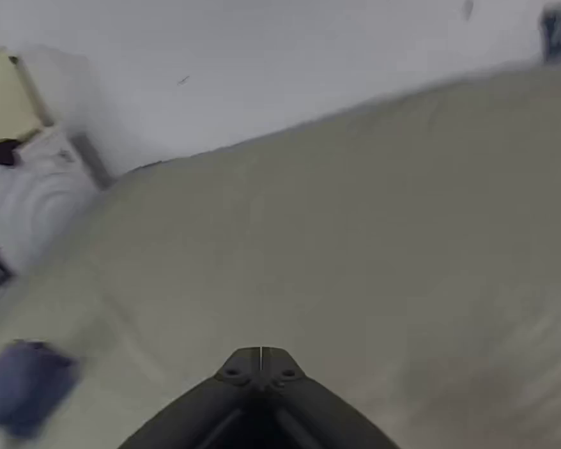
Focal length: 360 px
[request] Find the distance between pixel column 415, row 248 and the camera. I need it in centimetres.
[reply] 51.0
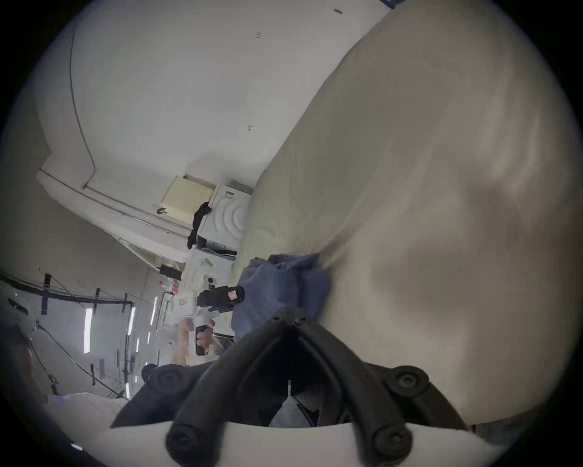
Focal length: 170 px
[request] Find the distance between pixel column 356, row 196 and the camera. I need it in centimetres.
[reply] 22.7
